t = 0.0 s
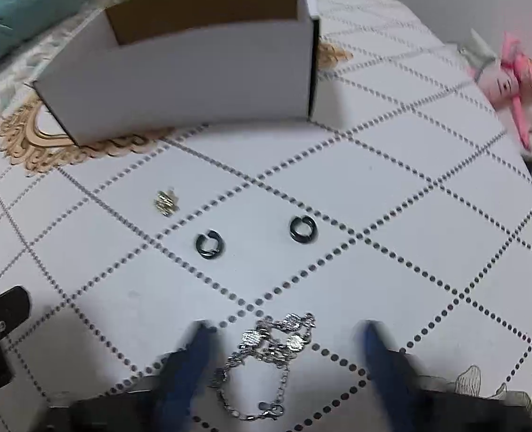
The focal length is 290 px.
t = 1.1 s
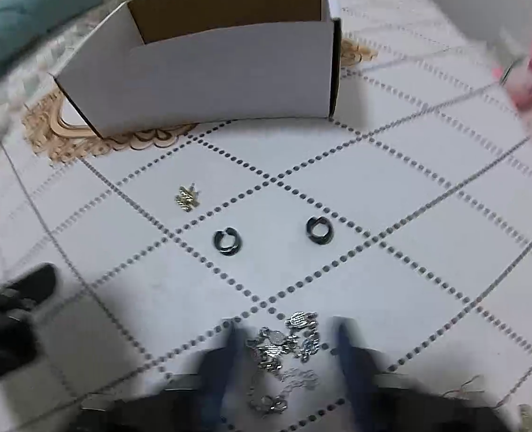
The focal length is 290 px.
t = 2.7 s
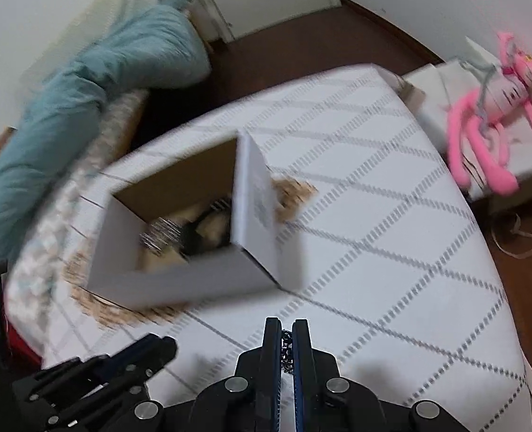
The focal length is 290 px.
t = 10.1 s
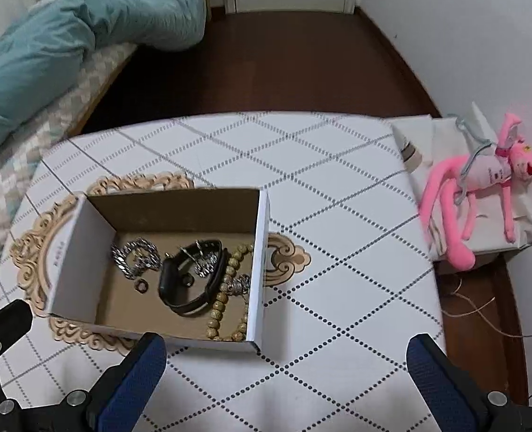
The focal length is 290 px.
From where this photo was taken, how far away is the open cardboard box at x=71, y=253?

about 21.9 cm

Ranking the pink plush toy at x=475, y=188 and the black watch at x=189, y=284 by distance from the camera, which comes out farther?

the pink plush toy

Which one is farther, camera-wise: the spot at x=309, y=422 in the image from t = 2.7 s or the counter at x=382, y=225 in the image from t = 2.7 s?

the counter at x=382, y=225 in the image from t = 2.7 s

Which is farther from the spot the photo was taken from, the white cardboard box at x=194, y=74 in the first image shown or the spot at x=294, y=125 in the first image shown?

the spot at x=294, y=125 in the first image shown

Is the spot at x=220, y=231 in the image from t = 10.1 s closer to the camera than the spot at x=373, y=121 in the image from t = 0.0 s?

no

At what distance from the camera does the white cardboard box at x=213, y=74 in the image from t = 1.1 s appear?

about 15.1 cm

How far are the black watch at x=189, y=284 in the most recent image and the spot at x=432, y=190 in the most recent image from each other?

about 56.2 cm

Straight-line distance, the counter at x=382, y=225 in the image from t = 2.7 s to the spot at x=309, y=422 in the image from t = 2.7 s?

about 19.3 cm

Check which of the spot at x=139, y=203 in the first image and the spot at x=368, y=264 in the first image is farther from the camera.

the spot at x=139, y=203 in the first image

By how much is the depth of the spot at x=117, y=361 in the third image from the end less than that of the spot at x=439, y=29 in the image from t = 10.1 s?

68.5 cm

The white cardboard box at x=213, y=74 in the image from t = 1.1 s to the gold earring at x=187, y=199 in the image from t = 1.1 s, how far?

about 7.3 cm

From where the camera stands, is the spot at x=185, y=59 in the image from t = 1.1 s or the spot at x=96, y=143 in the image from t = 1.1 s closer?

the spot at x=185, y=59 in the image from t = 1.1 s

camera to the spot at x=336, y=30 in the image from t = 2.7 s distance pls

about 146.6 cm

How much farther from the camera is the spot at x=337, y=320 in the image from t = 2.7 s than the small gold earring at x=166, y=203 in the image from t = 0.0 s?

4.4 cm

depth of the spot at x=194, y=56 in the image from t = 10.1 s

about 138.2 cm

